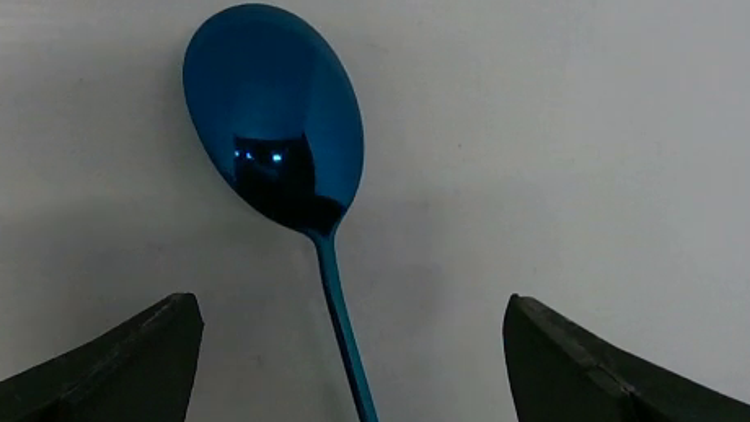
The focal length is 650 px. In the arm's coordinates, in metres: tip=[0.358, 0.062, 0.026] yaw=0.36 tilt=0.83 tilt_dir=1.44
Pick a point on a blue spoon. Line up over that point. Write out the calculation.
Blue spoon: pixel (276, 124)
Spot straight below the gripper: (308, 286)
Error right in the image ~ -0.012 m
Error up in the image ~ 0.042 m
Image right, in the arm's axes = (cos(yaw), sin(yaw)) = (cos(0.36), sin(0.36)) = (0.936, 0.352)
Image up, in the arm's axes = (-sin(yaw), cos(yaw)) = (-0.352, 0.936)
Move = error right * image right + error up * image up = -0.012 * (0.936, 0.352) + 0.042 * (-0.352, 0.936) = (-0.026, 0.035) m
New position = tip + move = (0.358, 0.062) + (-0.026, 0.035) = (0.332, 0.097) m
Length of the move = sqrt((-0.026)**2 + 0.035**2) = 0.044 m
Lined up already (within 0.02 m)? 0.044 >= 0.02, so no
